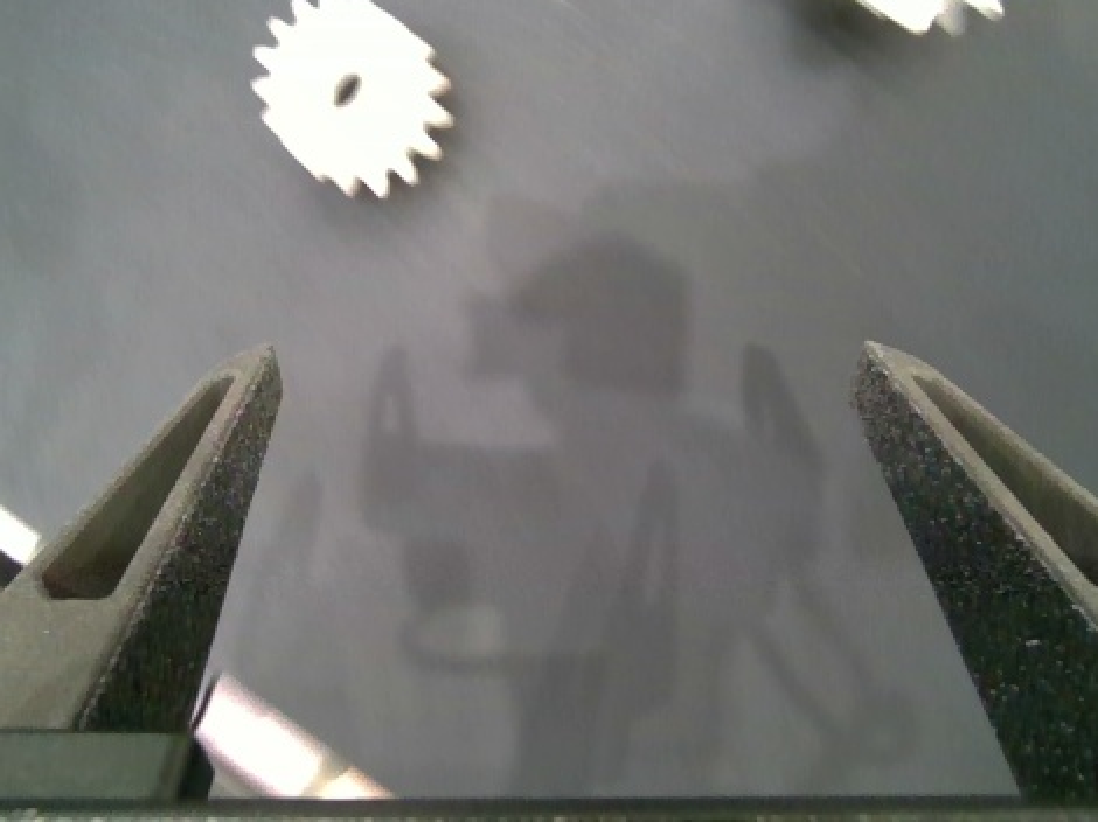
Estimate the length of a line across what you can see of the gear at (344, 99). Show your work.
Real size ~ 4.2 cm
Endpoints: (291, 153), (412, 32)
Apparent size = sqrt((412 - 291)**2 + (153 - 32)**2) = 171 px
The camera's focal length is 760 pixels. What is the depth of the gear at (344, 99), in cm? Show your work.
Depth = focal length * real size / apparent size = 760 * 4.2 / 171 = 18.7 cm
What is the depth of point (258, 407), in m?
0.114
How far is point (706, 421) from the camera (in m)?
0.211
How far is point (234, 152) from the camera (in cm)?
21.5
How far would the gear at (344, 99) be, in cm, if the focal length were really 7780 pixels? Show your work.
Depth = focal length * real size / apparent size = 7780 * 4.2 / 171 = 191.1 cm
